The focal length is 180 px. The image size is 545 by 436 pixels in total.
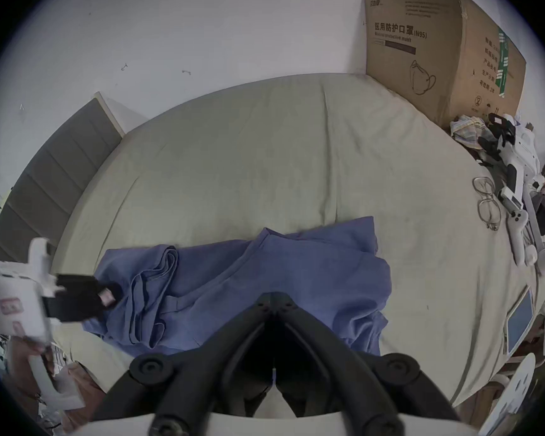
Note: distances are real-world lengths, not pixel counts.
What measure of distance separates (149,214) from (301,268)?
0.312 meters

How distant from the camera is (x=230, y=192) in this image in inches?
11.54

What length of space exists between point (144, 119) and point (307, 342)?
4.190ft

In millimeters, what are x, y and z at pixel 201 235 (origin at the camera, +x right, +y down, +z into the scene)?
(-107, 27, 254)

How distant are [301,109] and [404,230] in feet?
1.330

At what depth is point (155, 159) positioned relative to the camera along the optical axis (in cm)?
43.7

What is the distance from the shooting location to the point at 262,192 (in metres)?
0.279

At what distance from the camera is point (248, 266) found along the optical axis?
7.72 inches

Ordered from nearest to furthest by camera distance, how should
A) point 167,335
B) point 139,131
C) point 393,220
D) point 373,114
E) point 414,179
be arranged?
1. point 167,335
2. point 393,220
3. point 414,179
4. point 373,114
5. point 139,131

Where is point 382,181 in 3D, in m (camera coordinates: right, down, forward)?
(0.178, -0.060, 0.251)

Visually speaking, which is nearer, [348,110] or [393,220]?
[393,220]

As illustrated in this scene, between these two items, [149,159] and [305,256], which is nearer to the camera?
[305,256]

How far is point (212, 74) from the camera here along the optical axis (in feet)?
2.239

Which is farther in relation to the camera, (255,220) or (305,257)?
(255,220)

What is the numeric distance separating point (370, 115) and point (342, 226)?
372mm

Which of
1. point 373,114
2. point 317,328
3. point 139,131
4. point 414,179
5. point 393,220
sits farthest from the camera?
point 139,131

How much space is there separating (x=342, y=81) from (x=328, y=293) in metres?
0.805

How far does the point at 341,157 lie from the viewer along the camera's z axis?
295 millimetres

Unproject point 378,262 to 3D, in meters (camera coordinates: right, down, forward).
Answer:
(0.115, 0.048, 0.168)

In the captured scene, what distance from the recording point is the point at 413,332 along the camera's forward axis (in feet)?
0.429

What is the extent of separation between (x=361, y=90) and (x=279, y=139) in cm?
45.8

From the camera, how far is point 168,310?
7.43 inches

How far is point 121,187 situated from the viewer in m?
0.409
